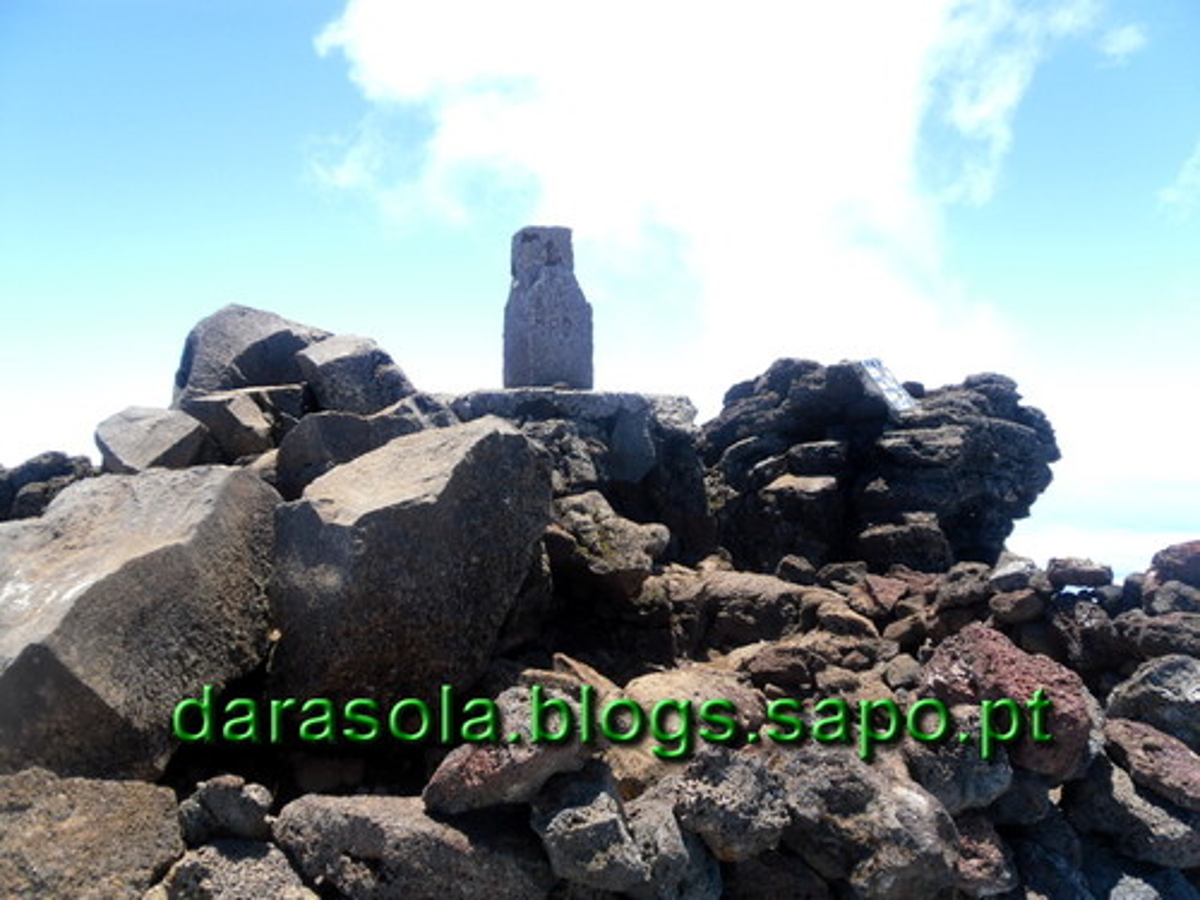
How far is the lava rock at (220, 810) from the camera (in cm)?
240.0
